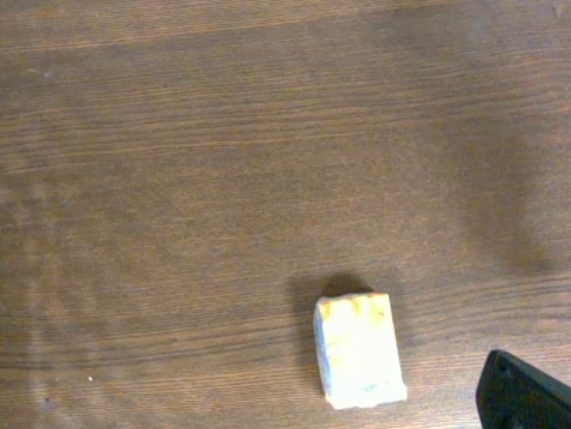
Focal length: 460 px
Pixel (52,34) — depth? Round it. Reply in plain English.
39 centimetres.

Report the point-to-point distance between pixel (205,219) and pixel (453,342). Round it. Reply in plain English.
21 centimetres

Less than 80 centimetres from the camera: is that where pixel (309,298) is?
Yes

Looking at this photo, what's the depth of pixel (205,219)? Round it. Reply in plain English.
Depth: 37 centimetres.

